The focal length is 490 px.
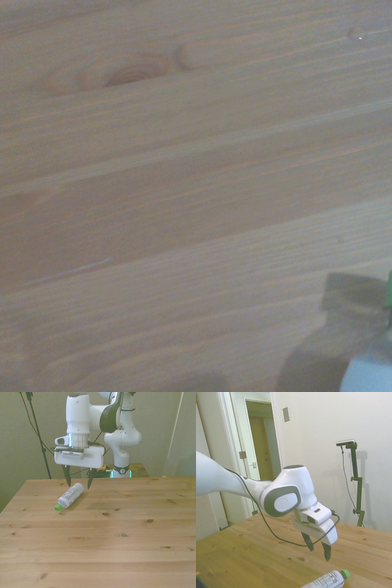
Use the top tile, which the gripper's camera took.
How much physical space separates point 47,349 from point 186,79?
16.1cm

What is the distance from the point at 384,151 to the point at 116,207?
0.495 feet

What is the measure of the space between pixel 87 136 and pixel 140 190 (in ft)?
0.14

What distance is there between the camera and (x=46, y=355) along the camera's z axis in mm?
240

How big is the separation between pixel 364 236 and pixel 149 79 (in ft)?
0.48

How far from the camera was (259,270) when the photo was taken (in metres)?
0.26

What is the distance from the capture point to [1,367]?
237 millimetres

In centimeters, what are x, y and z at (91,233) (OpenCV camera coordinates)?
(-5.4, 1.9, 25.5)

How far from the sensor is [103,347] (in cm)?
24.2

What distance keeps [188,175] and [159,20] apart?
0.09 metres

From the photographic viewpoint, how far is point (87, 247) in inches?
9.98

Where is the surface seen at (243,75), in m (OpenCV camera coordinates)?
(0.027, -0.069, 0.284)

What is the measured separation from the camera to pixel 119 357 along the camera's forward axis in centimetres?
24.2

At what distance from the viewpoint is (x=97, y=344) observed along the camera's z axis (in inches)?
9.54

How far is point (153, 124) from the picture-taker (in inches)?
10.76

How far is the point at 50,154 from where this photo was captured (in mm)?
265

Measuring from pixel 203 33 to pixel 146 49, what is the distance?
1.36 inches

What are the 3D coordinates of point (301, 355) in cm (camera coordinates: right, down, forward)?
(5.2, 8.0, 24.8)
